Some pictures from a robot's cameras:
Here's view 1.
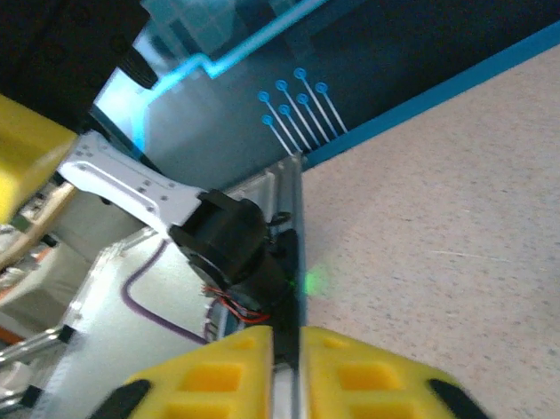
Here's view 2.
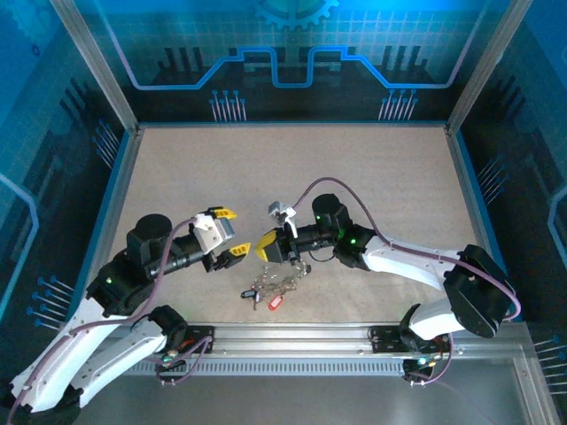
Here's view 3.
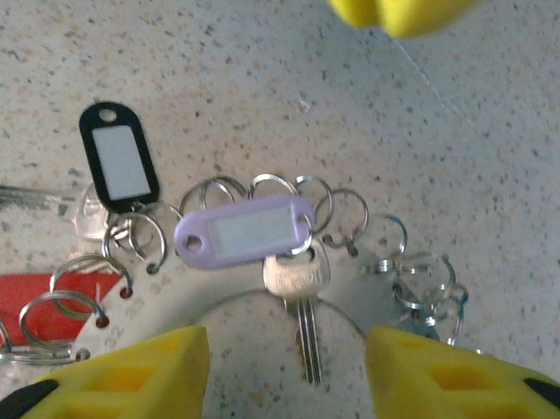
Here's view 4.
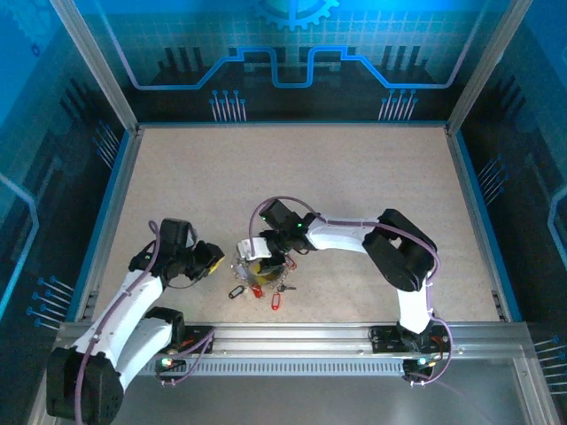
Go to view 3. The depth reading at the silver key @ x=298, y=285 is 0.133 m.
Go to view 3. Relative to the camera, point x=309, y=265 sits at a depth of 0.135 m.
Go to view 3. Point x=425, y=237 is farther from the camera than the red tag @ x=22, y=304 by 0.033 m.
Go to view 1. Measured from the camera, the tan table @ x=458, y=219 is 0.358 m away.
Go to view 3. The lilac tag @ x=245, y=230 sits 0.125 m from the camera.
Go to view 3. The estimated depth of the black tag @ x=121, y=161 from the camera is 0.136 m.
